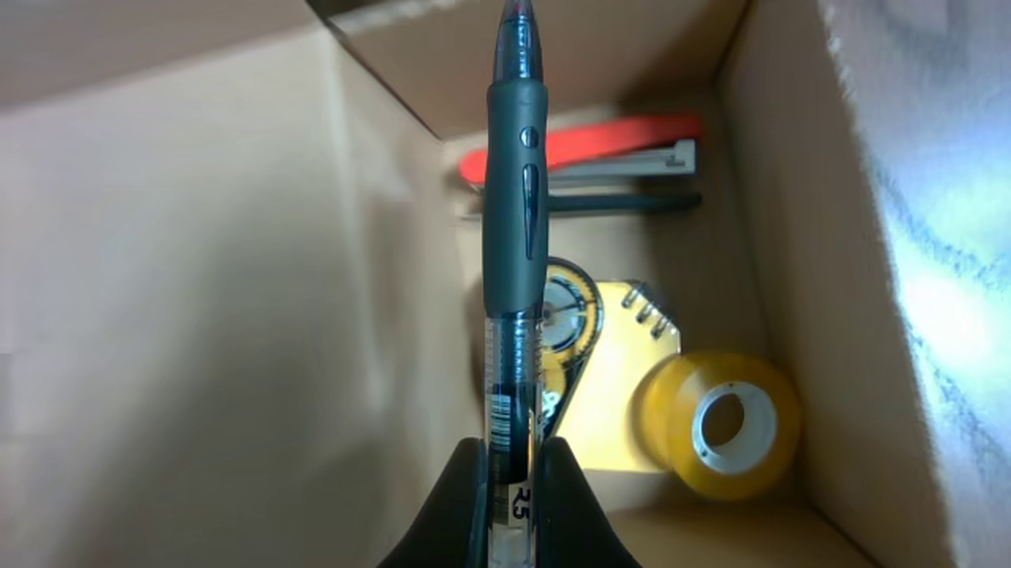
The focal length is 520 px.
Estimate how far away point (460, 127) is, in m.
0.227
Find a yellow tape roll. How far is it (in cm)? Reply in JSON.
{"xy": [735, 467], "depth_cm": 19.4}
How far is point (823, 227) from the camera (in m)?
0.159
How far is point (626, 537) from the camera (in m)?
0.200
